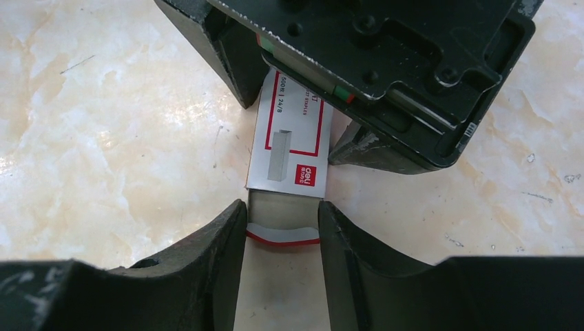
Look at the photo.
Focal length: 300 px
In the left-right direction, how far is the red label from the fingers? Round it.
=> Right by 1 cm.
